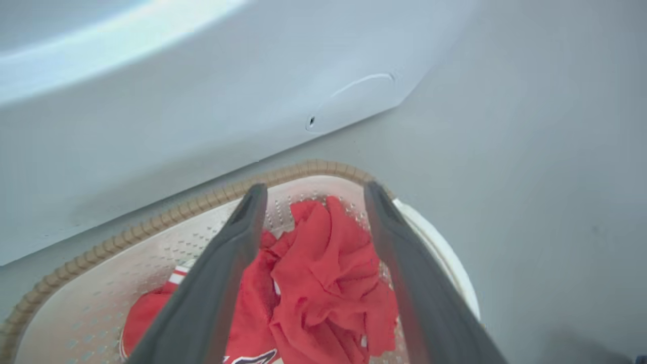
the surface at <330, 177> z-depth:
240 millimetres
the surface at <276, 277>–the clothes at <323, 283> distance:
45 millimetres
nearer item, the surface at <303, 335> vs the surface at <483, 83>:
The surface at <303, 335>
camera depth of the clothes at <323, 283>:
226 millimetres
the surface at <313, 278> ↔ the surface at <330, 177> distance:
95 millimetres
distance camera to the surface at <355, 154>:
400 millimetres
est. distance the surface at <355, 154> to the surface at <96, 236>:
377 millimetres
